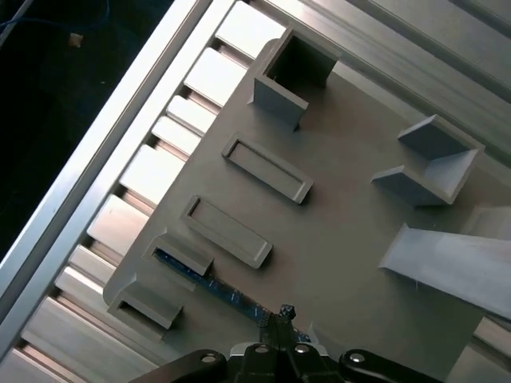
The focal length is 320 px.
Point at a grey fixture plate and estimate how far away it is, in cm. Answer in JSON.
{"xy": [330, 239], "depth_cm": 20.3}
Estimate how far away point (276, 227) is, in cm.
20.3
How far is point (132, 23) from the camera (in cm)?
101.8
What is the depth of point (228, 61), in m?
0.212
